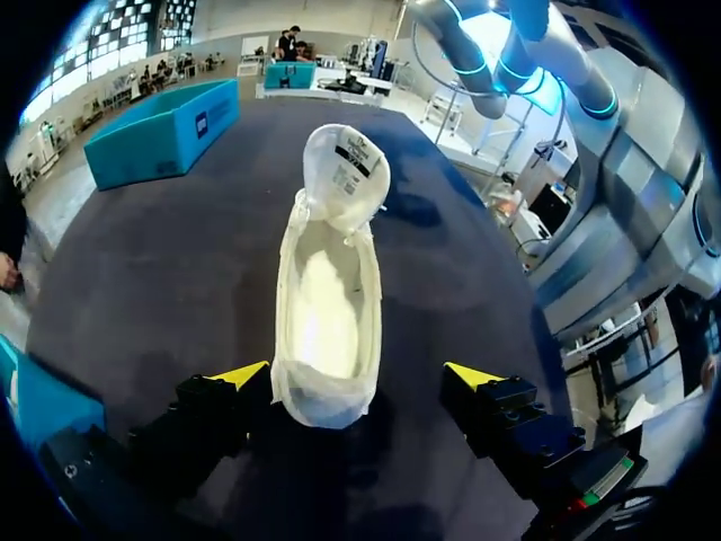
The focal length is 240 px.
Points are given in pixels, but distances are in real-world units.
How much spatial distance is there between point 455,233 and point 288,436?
38.0cm

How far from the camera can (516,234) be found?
1.837 meters

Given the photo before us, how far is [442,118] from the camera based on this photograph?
3.074 m

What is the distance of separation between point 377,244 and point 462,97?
142.56 inches

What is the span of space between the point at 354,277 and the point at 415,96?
5338 mm

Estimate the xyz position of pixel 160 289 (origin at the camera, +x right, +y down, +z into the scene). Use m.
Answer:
(-0.240, 0.016, 0.215)

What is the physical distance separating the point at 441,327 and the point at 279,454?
22.4 centimetres

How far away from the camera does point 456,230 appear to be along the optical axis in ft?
1.281

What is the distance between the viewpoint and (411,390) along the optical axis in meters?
0.220

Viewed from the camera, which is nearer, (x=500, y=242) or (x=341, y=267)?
(x=341, y=267)

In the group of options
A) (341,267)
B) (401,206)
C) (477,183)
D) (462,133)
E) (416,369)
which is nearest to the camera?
(416,369)

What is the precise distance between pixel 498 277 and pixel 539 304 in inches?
4.11

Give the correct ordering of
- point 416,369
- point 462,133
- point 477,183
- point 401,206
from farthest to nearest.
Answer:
point 462,133
point 477,183
point 401,206
point 416,369

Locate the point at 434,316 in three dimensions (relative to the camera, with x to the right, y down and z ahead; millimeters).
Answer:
(92, 48, 277)

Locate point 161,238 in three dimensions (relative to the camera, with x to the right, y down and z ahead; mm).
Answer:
(-284, -55, 254)

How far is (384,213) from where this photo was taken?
371mm

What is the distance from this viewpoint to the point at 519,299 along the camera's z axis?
33.0 cm

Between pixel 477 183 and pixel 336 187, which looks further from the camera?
pixel 477 183

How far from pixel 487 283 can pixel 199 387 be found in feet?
1.221

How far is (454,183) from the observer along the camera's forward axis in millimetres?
508

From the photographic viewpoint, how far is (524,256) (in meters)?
1.722

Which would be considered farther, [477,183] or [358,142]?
[477,183]

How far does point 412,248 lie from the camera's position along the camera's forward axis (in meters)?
0.336
